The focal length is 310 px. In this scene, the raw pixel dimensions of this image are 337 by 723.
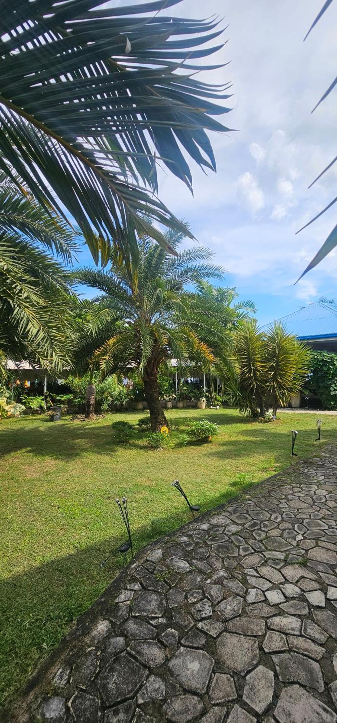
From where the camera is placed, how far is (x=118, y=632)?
2.16 meters

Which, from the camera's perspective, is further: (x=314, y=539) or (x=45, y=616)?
(x=314, y=539)

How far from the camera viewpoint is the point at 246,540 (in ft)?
10.7

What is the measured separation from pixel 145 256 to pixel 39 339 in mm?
4254

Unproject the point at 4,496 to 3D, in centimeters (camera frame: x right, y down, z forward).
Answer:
(-273, 224, 509)

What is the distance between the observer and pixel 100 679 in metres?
1.84

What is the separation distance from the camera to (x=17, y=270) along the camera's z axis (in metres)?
4.81

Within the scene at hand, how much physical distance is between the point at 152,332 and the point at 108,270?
2028mm

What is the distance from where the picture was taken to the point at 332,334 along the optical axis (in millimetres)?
16859

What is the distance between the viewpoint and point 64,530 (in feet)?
12.5

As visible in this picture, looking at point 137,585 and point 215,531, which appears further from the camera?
point 215,531

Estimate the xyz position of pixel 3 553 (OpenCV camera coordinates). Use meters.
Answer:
(-1.82, 2.11, 3.36)

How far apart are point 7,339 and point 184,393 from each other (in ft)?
39.7

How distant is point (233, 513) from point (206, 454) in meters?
3.40

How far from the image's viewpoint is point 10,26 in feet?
3.70

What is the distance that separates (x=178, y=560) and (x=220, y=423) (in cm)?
896

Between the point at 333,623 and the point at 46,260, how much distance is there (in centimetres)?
663

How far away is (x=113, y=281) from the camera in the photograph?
8.27m

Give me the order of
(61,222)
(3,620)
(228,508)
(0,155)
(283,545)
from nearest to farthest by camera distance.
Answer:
(0,155)
(3,620)
(283,545)
(228,508)
(61,222)

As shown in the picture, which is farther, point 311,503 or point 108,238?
point 311,503

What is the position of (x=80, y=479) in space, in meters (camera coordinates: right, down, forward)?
(-1.66, 2.22, 5.75)

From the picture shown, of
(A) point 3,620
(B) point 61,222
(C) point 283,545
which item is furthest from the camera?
(B) point 61,222

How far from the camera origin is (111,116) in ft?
4.56
